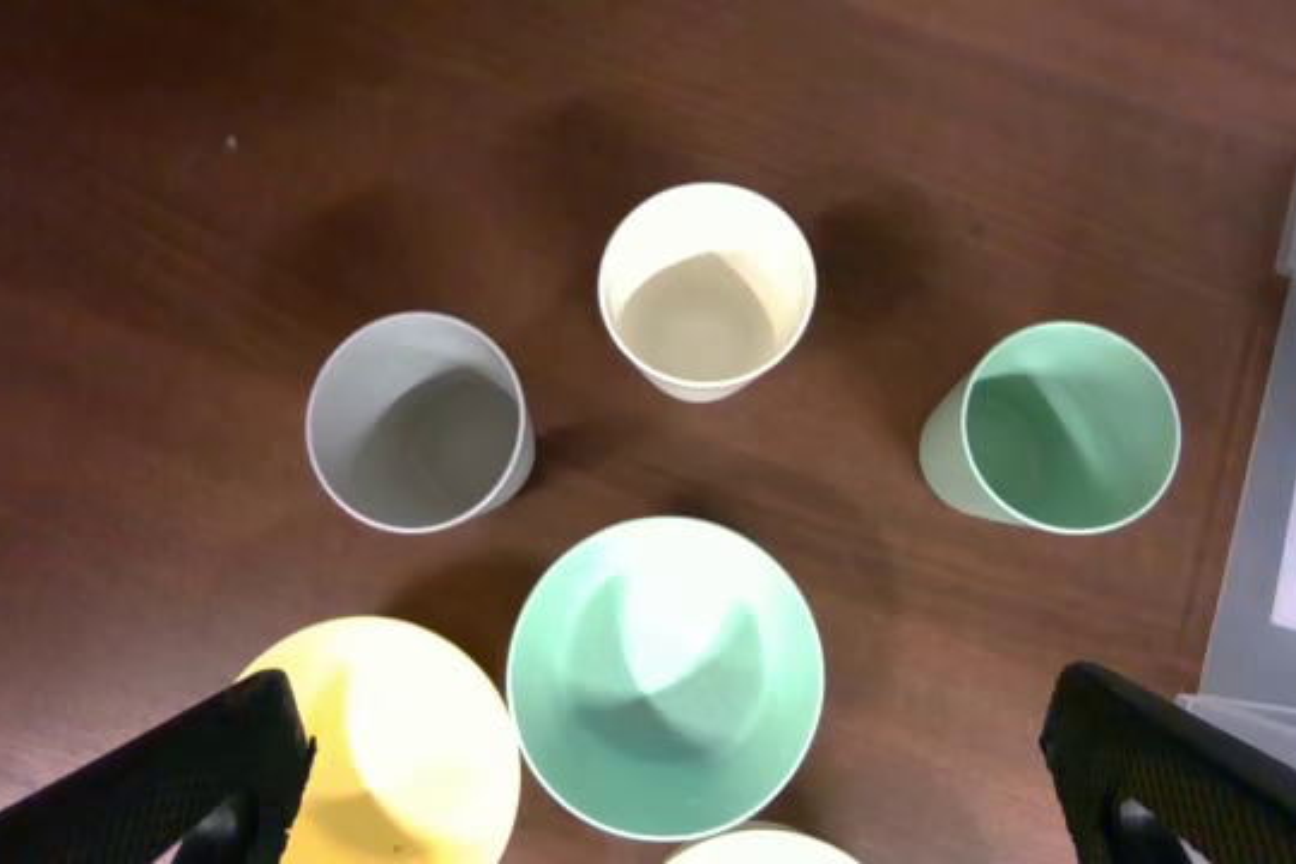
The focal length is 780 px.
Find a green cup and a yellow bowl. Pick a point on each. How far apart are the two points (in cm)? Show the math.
Green cup: at (668, 668), depth ≈ 33.9 cm
Yellow bowl: at (411, 790), depth ≈ 33.1 cm
Difference in the image plane ≈ 12.1 cm
Depth difference = 33.9 - 33.1 = 0.8 cm
Straight-line distance = √(difference in the image plane² + depth difference²) = √(12.1² + 0.8²) = 12.1 cm
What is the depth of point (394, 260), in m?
0.370
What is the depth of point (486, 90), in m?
0.384
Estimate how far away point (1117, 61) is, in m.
0.388
